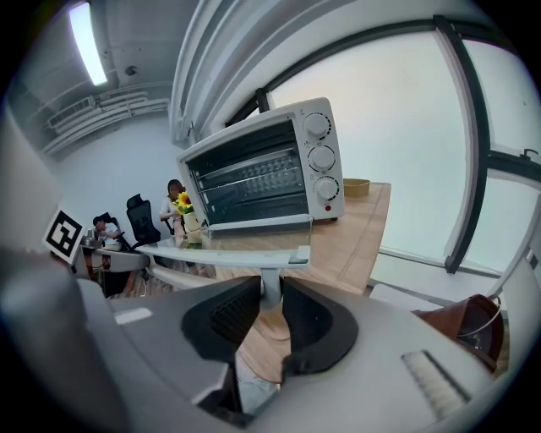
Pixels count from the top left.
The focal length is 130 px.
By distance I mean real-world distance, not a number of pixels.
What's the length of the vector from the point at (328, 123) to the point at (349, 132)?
829 millimeters

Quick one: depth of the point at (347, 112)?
694 millimeters

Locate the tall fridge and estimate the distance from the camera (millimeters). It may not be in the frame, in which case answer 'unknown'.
unknown

